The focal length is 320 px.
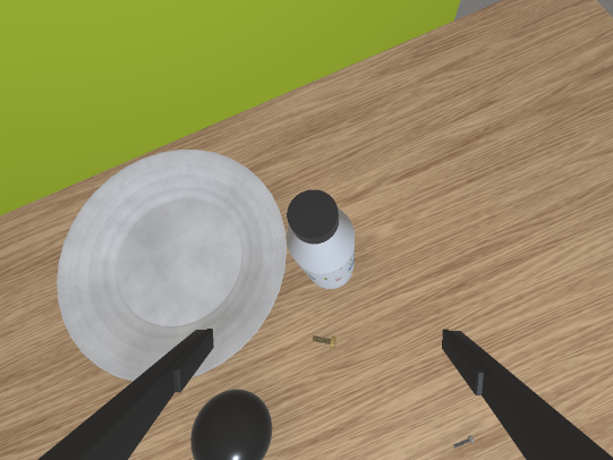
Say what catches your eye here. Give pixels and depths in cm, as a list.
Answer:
- plate (171,261): 35.7 cm
- bolt (325,340): 30.6 cm
- bottle (317,227): 18.4 cm
- ball (231,434): 24.2 cm

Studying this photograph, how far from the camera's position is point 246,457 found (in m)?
0.241

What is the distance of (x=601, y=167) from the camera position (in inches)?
12.86

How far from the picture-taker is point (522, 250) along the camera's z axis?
313mm

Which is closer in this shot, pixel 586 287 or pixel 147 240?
pixel 586 287

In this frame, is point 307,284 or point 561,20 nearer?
point 307,284

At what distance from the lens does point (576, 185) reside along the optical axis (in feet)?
1.065

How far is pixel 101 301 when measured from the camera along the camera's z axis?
0.347 m

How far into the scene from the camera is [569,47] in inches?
14.71

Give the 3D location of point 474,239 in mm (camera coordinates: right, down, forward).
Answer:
(172, 10, 322)

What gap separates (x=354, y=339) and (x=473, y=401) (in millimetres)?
119

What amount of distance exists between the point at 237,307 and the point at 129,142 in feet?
1.535

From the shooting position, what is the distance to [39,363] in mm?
347

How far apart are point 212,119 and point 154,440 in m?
0.546

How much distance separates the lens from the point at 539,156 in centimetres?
33.9

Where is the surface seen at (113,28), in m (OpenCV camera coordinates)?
(-0.254, -0.265, 0.449)

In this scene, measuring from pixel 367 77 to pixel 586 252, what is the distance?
11.95 inches
